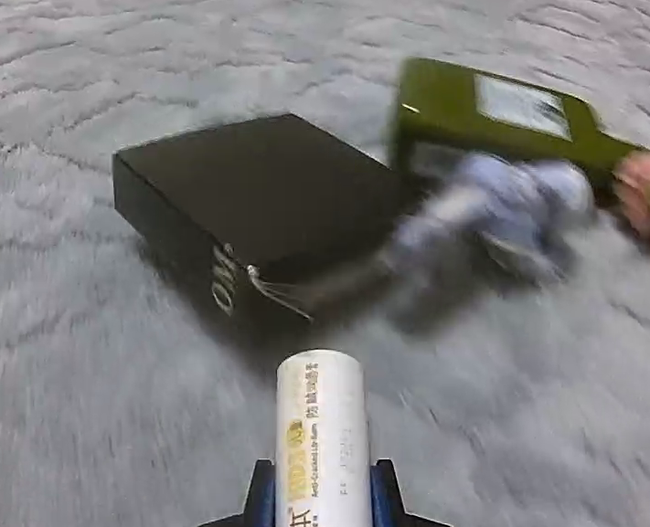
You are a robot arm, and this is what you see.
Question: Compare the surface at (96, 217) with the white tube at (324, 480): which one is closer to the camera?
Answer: white tube at (324, 480)

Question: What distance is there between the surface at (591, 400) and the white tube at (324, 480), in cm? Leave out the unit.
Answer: 8

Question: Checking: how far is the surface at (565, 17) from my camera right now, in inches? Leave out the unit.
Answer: 15

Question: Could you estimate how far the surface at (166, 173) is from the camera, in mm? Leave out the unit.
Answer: 148

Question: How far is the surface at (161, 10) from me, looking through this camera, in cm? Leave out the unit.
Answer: 35

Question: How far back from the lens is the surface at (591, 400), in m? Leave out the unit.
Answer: 0.14

